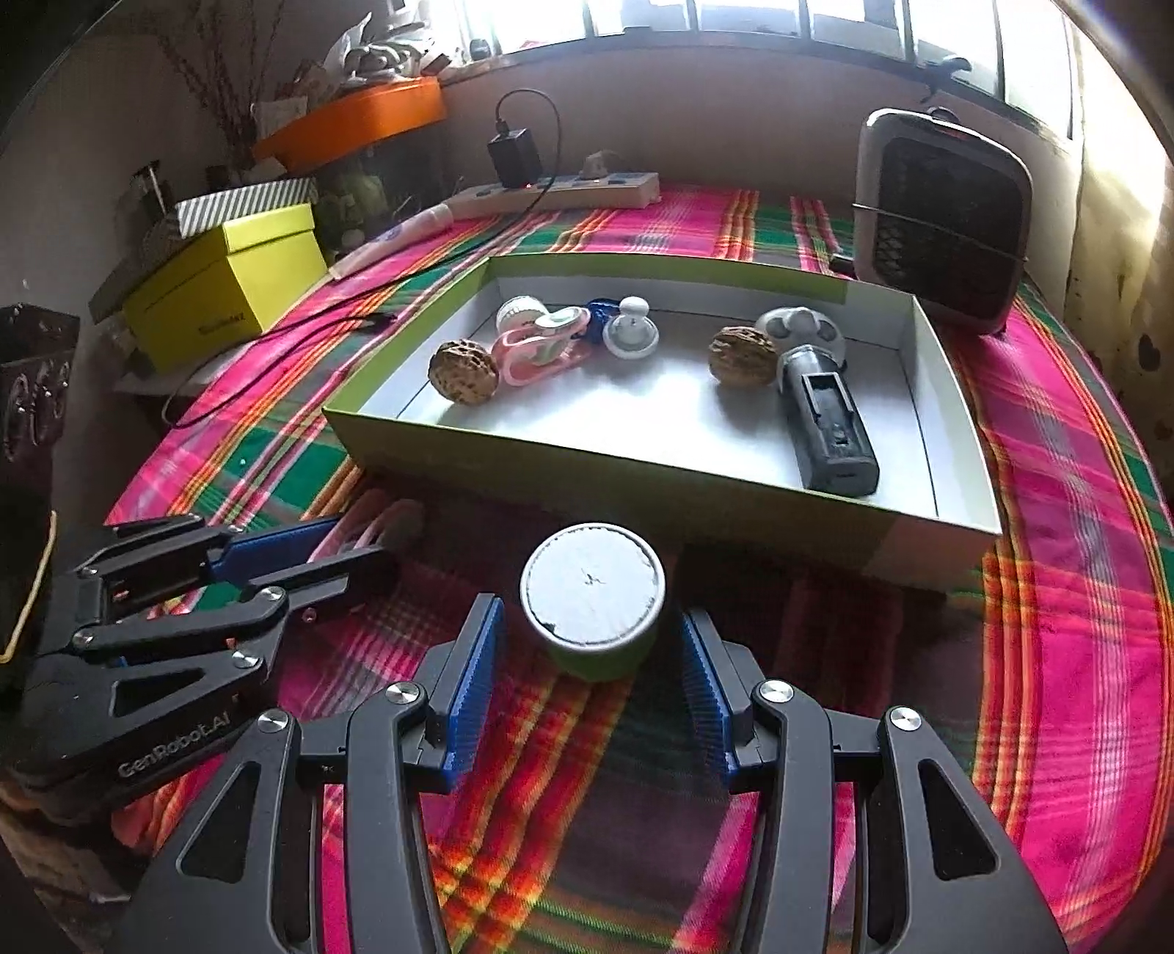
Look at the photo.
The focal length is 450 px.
The vertical direction in the picture that takes the white lid at pixel (593,584) to the yellow box at pixel (226,289) is up.
If the white lid at pixel (593,584) were picked up and set down at the yellow box at pixel (226,289), it would have traveled across the image to the left.
the yellow box at pixel (226,289) is the destination; in depth from the camera, the white lid at pixel (593,584) goes farther
